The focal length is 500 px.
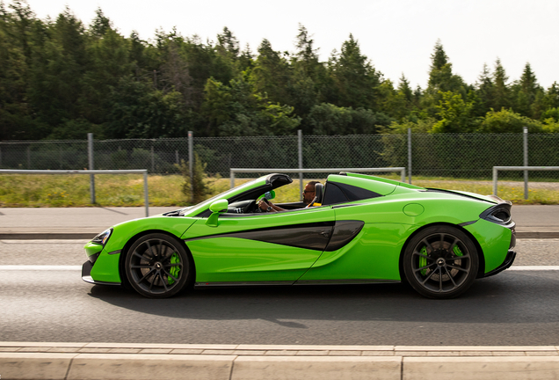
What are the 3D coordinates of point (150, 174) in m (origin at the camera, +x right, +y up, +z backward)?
(-3.81, 0.45, -14.89)

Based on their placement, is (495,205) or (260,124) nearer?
(495,205)

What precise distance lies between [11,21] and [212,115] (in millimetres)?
22321

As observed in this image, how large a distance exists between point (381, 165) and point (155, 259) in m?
10.5

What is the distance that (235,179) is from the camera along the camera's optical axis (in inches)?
440

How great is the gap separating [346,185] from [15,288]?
3.89 meters

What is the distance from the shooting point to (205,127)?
39812mm

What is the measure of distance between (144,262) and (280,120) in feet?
111

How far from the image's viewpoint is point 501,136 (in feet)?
48.6

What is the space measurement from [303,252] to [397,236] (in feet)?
2.93

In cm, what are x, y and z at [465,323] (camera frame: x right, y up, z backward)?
(156, -112, -422)

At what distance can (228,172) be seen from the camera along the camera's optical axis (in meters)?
13.9

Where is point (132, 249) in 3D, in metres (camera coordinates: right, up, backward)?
(-1.47, -0.59, -5.02)

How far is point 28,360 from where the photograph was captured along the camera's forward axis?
3.19 m

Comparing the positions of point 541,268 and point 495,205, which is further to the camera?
point 541,268

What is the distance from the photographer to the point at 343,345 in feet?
12.2

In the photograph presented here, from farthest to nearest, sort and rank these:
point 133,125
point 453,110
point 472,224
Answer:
point 133,125
point 453,110
point 472,224

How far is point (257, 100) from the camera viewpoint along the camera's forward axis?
4088 centimetres

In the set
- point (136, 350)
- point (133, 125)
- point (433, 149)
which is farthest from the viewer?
point (133, 125)

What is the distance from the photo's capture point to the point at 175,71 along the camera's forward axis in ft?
147

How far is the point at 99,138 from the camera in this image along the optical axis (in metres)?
39.3

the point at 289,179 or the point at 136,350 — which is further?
the point at 289,179

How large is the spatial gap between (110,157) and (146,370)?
47.3ft
